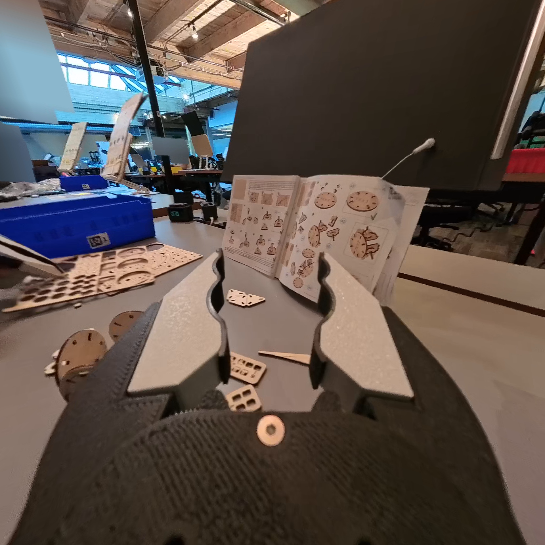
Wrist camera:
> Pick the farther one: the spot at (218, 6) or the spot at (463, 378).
spot at (218, 6)
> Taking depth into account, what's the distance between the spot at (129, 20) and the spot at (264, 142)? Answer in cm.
656.7
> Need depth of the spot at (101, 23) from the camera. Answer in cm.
435.9
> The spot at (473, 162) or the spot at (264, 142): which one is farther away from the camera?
spot at (264, 142)
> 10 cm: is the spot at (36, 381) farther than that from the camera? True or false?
True.
